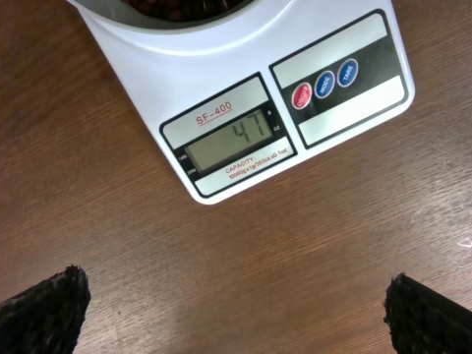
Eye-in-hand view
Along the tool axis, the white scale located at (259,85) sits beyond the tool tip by 5 inches.
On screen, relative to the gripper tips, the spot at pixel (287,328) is lower.
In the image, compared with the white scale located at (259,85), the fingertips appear lower.
